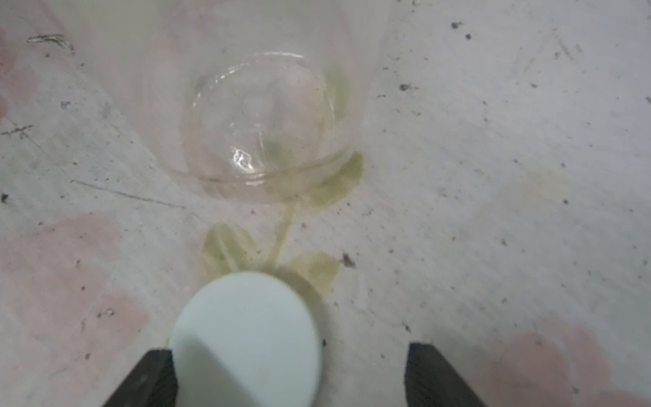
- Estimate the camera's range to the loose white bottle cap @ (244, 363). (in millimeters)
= 107
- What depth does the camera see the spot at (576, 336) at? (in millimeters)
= 124
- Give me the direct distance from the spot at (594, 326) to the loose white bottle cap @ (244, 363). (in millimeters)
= 96
